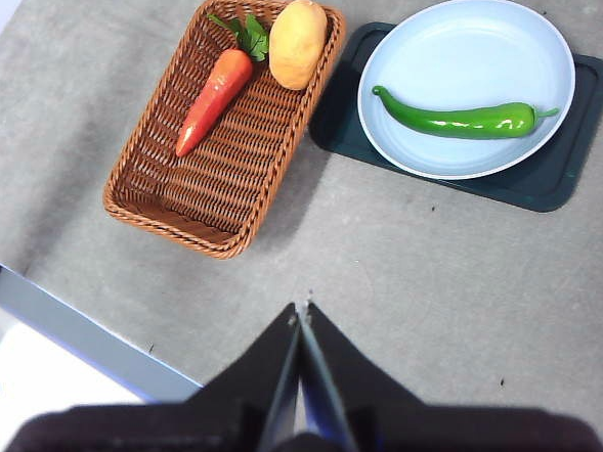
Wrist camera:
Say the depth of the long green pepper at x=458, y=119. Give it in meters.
0.434
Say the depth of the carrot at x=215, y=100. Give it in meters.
0.515
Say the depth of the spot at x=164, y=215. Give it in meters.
0.487
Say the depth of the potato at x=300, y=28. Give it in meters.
0.453
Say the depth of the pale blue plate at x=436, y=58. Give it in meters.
0.486
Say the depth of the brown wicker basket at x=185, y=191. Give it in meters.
0.524
